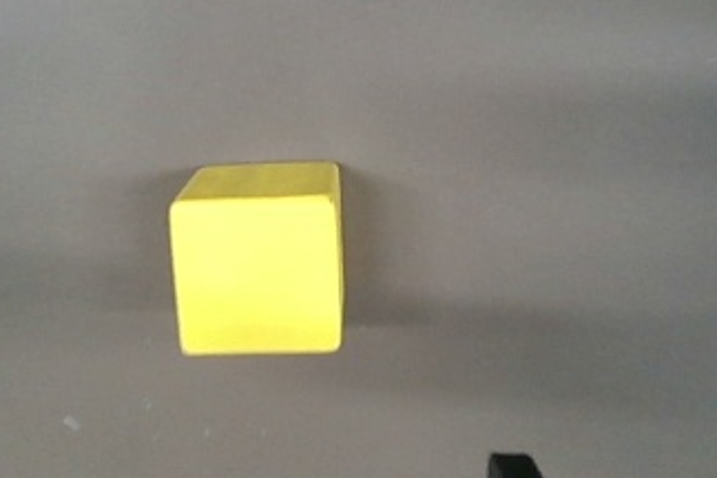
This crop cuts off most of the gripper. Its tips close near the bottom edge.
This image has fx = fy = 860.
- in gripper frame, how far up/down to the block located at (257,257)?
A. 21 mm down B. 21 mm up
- B
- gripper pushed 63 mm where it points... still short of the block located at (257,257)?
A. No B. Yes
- B
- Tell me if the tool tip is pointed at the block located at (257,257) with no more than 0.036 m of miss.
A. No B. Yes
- B
